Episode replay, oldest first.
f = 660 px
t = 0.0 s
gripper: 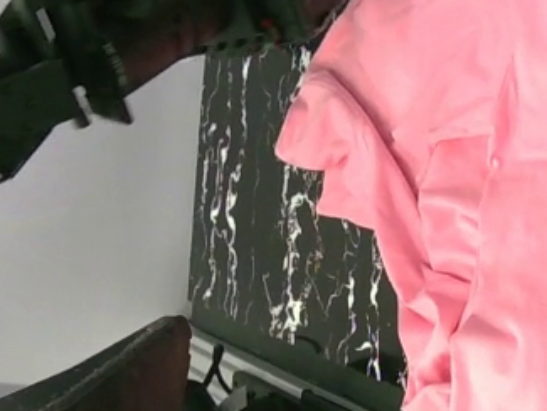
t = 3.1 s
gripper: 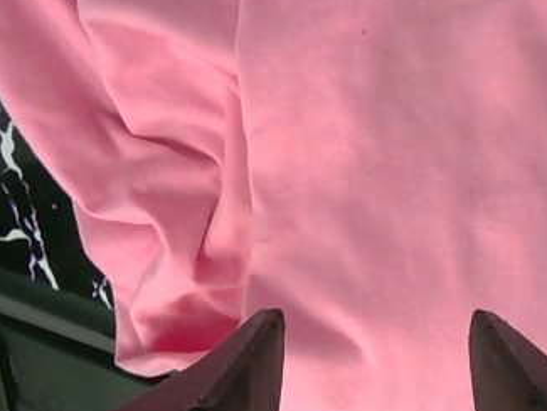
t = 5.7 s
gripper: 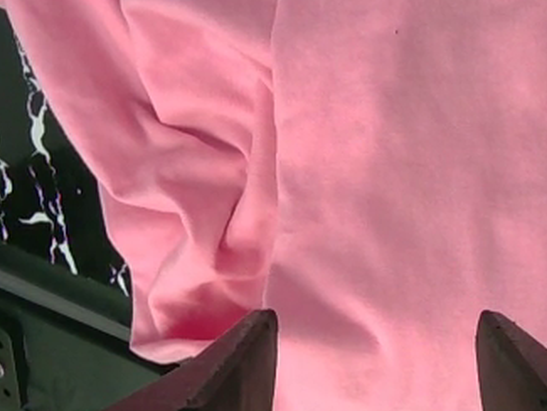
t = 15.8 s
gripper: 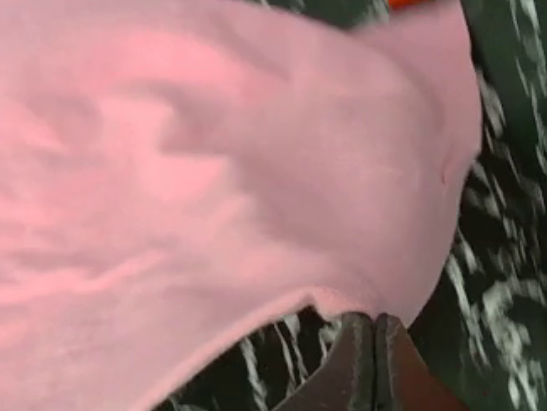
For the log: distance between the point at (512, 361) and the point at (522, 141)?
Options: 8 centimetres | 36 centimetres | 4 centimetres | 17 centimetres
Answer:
17 centimetres
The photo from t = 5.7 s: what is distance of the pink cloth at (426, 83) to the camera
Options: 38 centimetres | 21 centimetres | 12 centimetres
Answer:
21 centimetres
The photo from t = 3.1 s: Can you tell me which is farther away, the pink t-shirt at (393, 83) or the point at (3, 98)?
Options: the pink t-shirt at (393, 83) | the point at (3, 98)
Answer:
the point at (3, 98)
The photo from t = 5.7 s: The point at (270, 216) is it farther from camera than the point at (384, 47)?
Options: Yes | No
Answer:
Yes
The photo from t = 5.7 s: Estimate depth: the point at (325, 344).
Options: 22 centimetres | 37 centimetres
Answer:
22 centimetres
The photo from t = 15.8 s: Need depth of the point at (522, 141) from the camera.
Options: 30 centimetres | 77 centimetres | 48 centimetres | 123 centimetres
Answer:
48 centimetres
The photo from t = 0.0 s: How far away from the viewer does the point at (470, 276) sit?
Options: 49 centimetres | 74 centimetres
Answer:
49 centimetres
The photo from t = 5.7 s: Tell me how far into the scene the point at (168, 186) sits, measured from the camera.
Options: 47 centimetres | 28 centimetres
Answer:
28 centimetres
